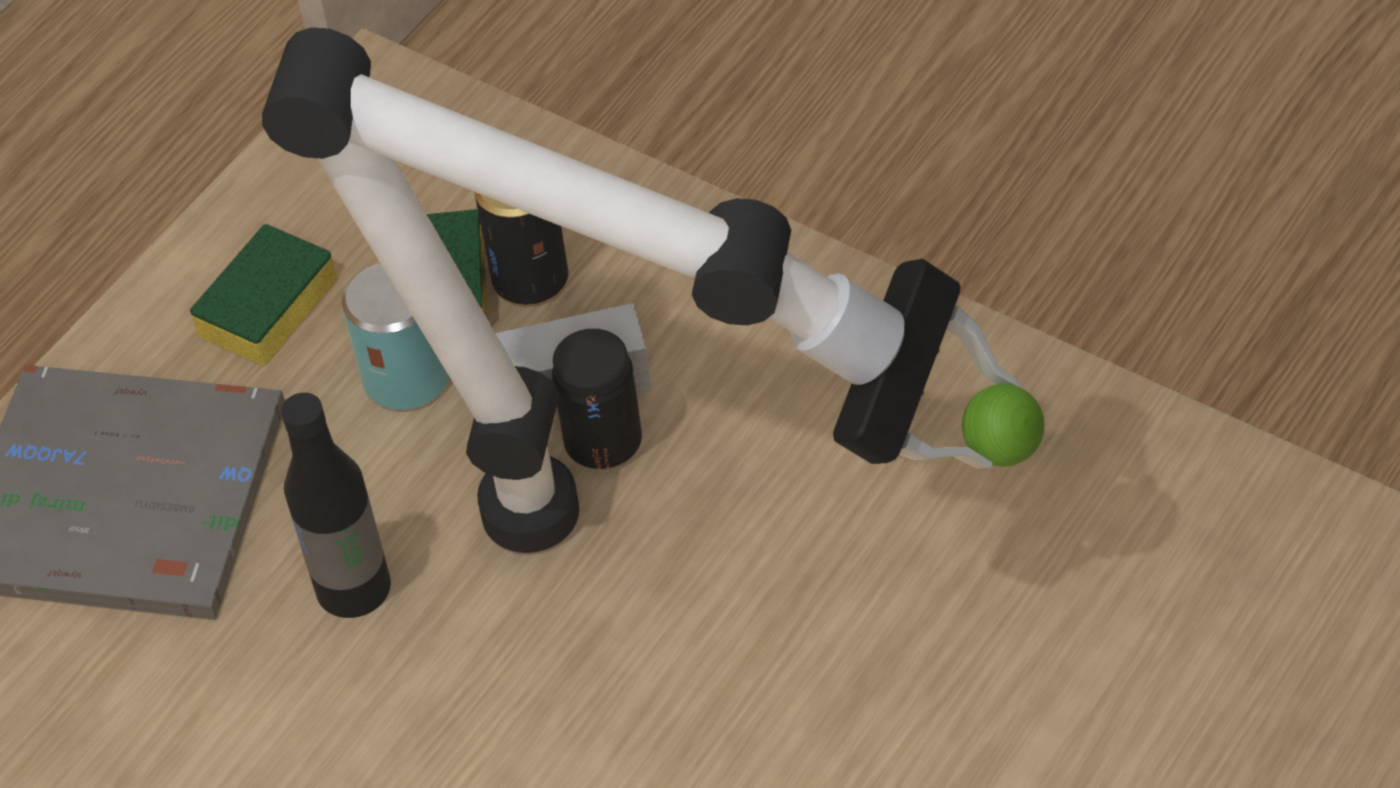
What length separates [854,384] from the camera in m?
2.04

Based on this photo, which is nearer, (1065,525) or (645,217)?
(645,217)

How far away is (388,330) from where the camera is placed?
2.28 m

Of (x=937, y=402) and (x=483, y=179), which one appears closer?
(x=483, y=179)

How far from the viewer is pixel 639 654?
86.76 inches

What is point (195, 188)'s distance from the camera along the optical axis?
143.24 inches

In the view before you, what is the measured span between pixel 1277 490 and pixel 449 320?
674 mm

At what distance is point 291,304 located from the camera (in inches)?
94.51

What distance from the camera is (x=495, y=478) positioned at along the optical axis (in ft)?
7.33

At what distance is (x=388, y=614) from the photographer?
7.355 ft

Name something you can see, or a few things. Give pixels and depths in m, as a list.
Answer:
- jar [596,399]: 2.238 m
- sponge [263,294]: 2.403 m

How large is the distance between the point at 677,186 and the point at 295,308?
34.9 cm

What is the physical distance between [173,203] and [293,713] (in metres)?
1.55

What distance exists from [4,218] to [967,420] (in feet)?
6.24

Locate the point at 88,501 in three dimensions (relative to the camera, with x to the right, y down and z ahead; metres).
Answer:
(-0.491, 0.086, 2.303)

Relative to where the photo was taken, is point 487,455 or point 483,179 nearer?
point 483,179

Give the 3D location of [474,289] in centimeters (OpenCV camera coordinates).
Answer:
(-18.8, -8.7, 238.8)

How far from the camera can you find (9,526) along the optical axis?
2293 mm
